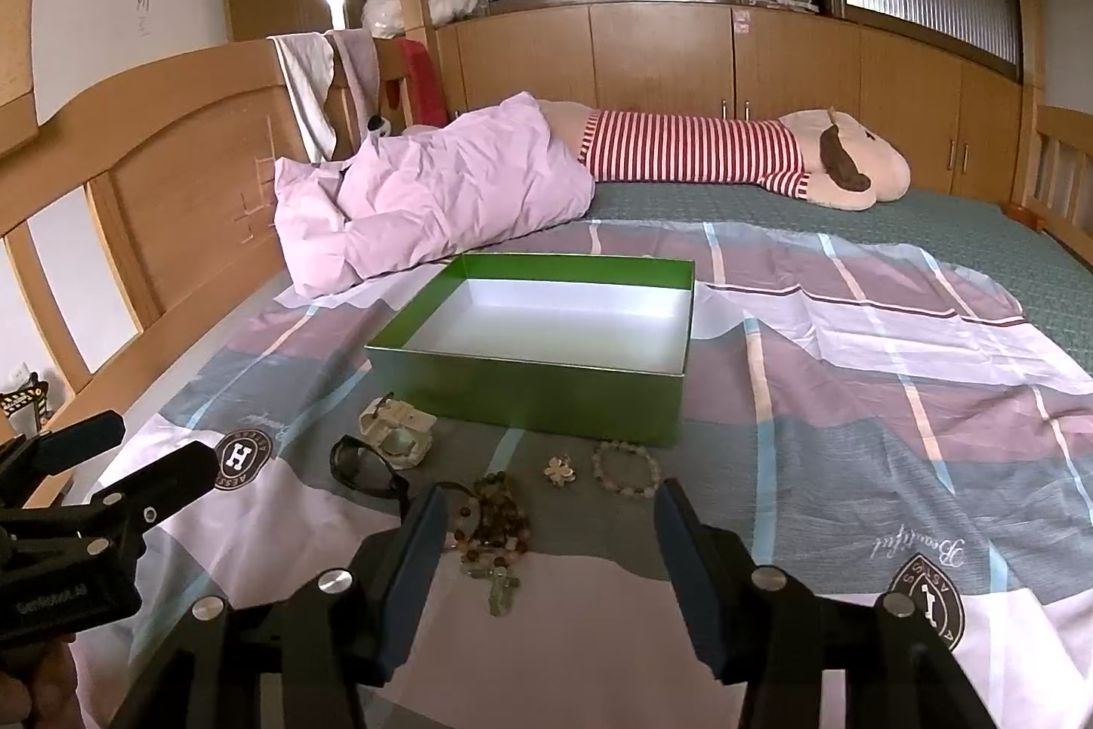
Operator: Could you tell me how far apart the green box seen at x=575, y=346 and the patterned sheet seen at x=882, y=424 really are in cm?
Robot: 30.8 centimeters
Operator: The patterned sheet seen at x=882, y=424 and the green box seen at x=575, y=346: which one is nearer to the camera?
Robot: The patterned sheet
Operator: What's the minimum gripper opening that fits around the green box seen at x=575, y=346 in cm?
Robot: 29.1 centimeters
